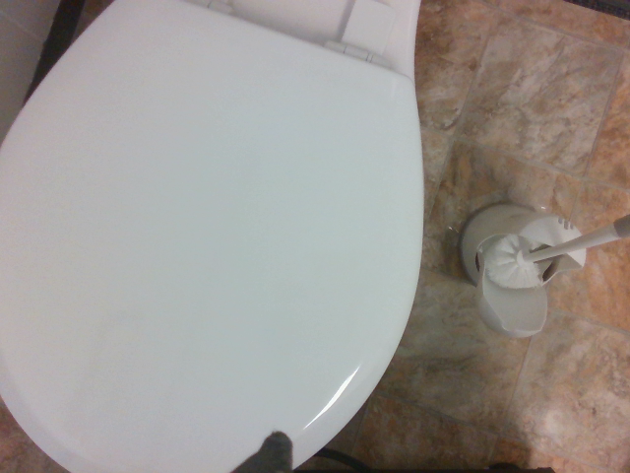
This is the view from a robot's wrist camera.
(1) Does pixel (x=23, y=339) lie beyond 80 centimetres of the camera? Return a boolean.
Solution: false
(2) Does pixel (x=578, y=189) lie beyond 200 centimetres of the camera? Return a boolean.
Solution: false
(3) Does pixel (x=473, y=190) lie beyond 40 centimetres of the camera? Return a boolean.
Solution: true
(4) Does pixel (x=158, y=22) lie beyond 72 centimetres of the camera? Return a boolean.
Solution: false
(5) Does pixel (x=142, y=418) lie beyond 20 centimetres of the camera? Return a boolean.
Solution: true
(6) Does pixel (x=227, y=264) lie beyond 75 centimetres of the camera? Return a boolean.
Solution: false
